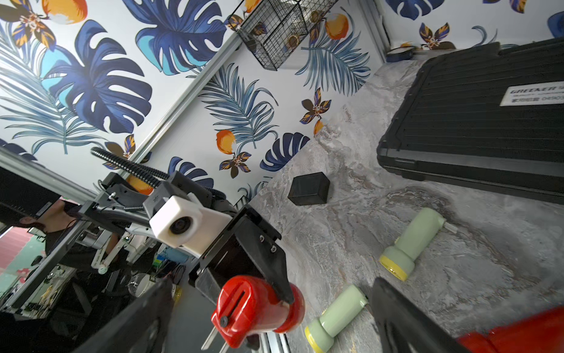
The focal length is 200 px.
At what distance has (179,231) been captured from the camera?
181 mm

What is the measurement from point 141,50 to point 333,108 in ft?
2.165

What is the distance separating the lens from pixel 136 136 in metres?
0.622

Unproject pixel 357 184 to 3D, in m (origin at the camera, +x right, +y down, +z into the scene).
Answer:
(0.190, 0.019, 0.526)

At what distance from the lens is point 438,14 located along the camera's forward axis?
572mm

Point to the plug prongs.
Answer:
[213,337]

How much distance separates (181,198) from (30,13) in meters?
0.665

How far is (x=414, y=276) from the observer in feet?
1.170

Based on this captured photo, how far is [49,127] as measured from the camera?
1.764ft

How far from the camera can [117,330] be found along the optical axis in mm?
63

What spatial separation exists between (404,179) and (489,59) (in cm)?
25.3

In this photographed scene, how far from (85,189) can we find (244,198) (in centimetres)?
53.8

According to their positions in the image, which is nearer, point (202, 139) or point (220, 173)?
point (202, 139)

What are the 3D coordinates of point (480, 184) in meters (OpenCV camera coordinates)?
(0.327, 0.013, 0.353)

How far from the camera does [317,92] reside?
2.540 feet

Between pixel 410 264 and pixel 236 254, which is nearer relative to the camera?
pixel 236 254

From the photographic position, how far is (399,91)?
617 mm
